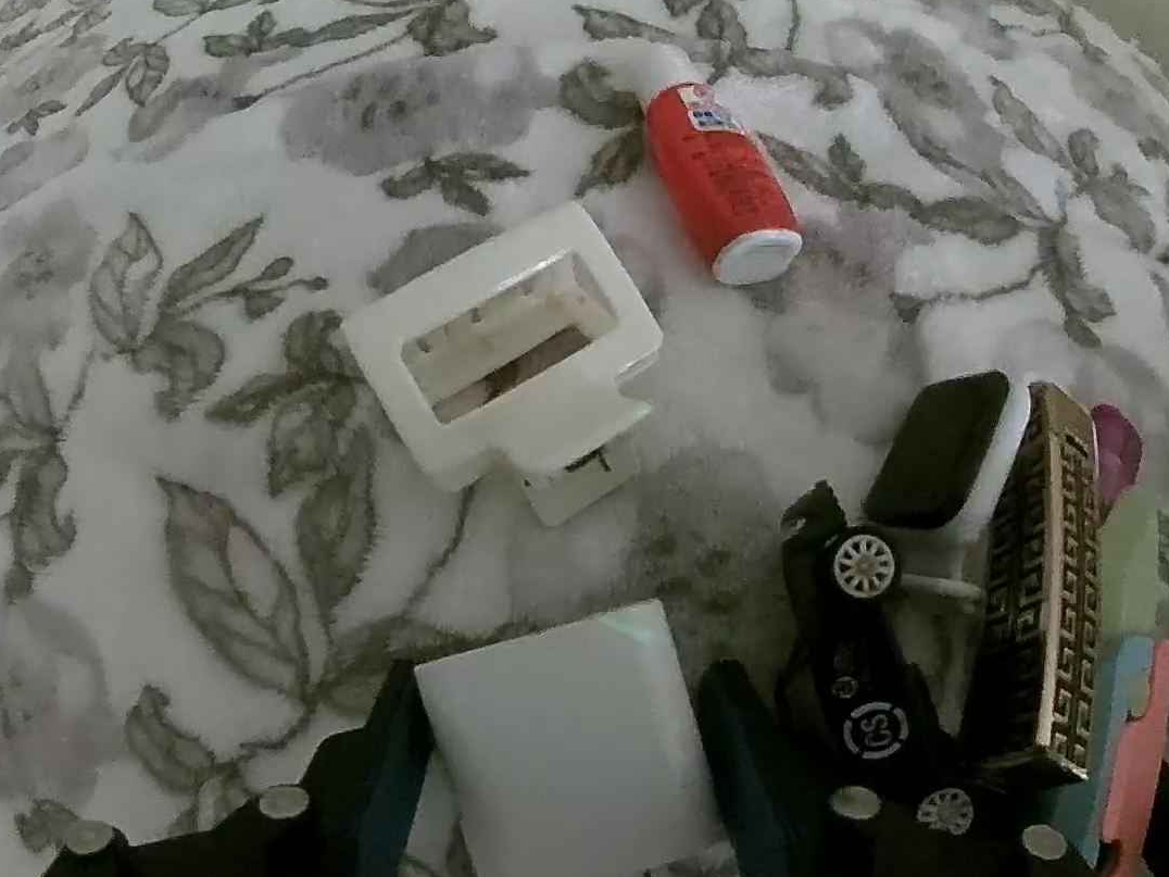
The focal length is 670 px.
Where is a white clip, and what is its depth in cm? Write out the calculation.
Pixel: (506, 350)
Opposite edges: (457, 257), (597, 498)
Size in the image = √((597 − 457)² + (498 − 257)²) = 279 px
Actual size ≈ 5.5 cm
Distance = focal length × actual size ÷ size in the image = 670 × 5.5 ÷ 279 = 13.2 cm
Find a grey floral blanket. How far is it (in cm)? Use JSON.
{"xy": [60, 512], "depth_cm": 13.5}
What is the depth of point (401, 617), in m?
0.129
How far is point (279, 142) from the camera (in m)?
0.158
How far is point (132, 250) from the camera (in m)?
0.154
